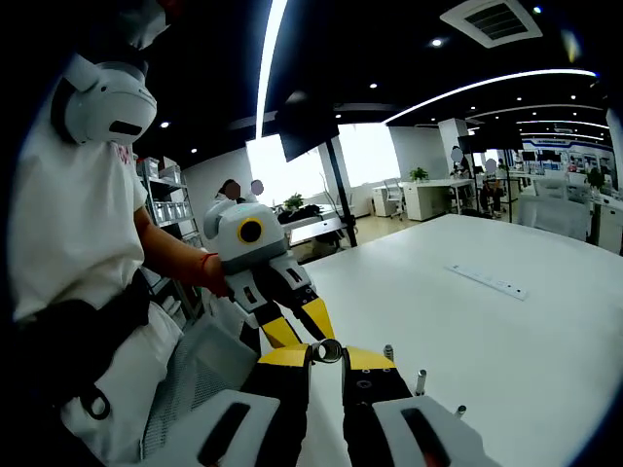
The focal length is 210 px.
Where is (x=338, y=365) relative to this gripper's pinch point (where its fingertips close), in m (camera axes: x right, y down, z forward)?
(0.029, 0.155, 0.217)

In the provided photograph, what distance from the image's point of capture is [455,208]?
146.83 inches

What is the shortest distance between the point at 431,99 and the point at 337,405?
500.2cm

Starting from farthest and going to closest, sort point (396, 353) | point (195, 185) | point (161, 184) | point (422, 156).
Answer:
1. point (422, 156)
2. point (195, 185)
3. point (161, 184)
4. point (396, 353)

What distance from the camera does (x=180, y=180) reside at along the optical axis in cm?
257.7

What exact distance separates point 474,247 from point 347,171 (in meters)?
4.62

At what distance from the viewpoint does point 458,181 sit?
316.8 centimetres

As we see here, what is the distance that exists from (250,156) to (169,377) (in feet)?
15.53

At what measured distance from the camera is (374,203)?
197.23 inches

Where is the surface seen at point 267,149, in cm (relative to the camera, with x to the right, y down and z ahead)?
(-120.4, -225.6, 416.2)

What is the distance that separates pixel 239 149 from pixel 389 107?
3.60 m

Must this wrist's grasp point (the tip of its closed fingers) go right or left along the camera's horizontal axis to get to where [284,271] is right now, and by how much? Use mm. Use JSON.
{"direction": "left", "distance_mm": 42}

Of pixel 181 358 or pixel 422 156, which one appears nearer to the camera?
pixel 181 358

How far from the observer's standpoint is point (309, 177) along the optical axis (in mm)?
4525

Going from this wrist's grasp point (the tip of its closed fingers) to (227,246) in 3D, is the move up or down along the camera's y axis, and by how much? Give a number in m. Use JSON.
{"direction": "up", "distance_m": 0.064}

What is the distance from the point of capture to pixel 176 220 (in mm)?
2205

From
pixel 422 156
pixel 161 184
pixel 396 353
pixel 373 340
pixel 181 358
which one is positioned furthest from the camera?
pixel 422 156

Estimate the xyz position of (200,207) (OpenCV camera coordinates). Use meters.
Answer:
(-2.746, -0.948, 4.070)

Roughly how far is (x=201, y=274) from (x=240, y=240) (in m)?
0.14

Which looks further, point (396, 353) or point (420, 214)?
point (420, 214)

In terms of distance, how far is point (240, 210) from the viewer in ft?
0.64

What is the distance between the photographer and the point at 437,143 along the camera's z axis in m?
5.21

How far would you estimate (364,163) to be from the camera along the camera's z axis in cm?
488.6

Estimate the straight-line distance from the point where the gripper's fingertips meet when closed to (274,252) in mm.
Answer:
129

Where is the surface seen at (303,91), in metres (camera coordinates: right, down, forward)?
(-0.094, -0.852, 0.877)

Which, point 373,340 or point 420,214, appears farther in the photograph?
point 420,214

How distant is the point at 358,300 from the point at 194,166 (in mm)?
4929
